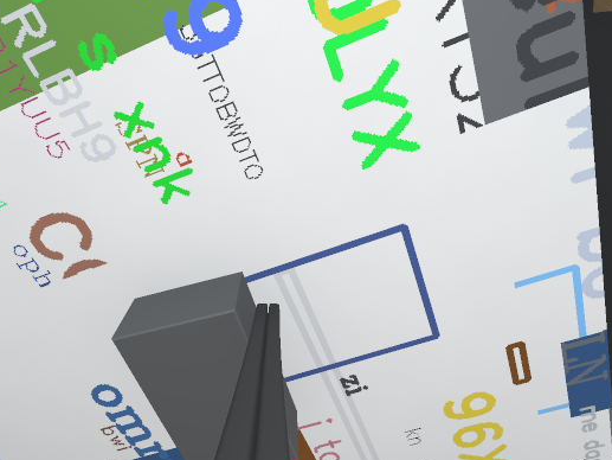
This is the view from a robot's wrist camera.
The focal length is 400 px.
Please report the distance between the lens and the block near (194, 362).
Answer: approximately 14.3 cm
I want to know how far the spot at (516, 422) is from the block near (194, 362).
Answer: approximately 15.8 cm
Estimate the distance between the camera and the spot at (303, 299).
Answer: approximately 16.3 cm
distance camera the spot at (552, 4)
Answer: approximately 12.1 cm
